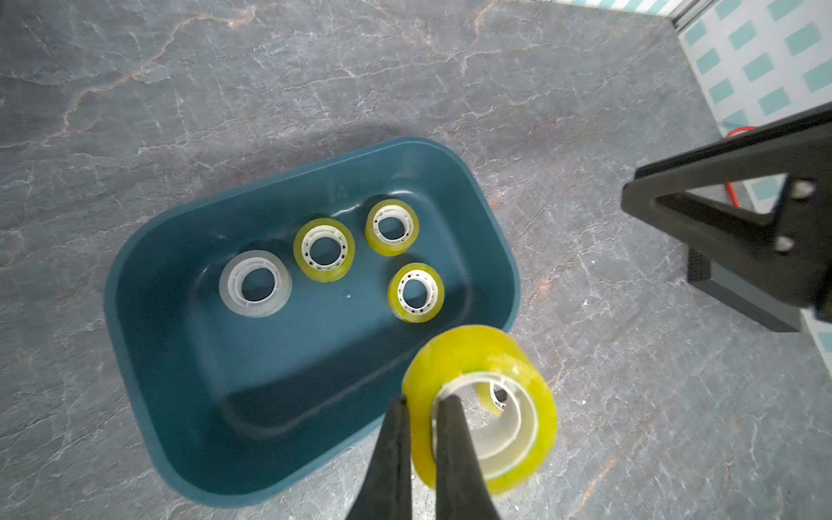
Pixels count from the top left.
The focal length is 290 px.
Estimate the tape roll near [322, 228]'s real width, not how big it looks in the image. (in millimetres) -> 48 millimetres
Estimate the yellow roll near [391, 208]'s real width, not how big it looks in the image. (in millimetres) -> 47 millimetres
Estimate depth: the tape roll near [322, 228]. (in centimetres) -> 24.4 centimetres
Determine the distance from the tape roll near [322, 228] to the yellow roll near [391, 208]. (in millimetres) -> 63 millimetres
